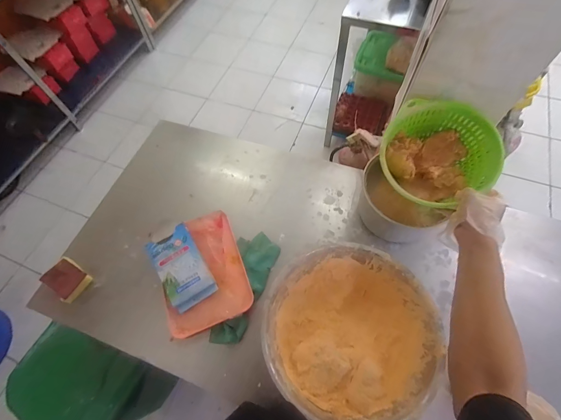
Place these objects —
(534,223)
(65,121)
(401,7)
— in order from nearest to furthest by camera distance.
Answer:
1. (534,223)
2. (401,7)
3. (65,121)

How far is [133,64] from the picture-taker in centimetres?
223.2

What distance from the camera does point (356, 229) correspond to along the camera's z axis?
0.81 meters

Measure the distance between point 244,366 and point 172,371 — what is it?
180 millimetres

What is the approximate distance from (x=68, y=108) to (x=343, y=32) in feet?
5.89

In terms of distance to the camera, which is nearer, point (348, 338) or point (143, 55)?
point (348, 338)

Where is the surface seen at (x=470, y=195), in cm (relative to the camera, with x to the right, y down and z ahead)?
(33.6, -2.6, 50.5)

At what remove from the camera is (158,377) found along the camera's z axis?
0.96 meters

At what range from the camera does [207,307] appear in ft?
2.25

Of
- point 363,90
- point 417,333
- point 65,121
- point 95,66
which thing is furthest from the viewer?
point 95,66

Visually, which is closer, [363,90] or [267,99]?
[363,90]

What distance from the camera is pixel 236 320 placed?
67.6 centimetres

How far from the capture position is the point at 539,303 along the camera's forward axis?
0.73 metres

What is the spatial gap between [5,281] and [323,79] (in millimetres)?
2398

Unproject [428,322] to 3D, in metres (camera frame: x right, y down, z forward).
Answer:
(0.298, 0.227, 0.572)

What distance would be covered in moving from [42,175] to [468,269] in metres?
2.32

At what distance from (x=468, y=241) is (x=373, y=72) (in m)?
1.50

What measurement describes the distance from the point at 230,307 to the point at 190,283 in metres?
0.11

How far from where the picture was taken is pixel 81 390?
0.86m

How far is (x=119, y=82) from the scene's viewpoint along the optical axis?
2.12 metres

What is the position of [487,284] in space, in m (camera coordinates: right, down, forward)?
(0.305, 0.111, 0.420)

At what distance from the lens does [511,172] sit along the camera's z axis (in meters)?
1.94
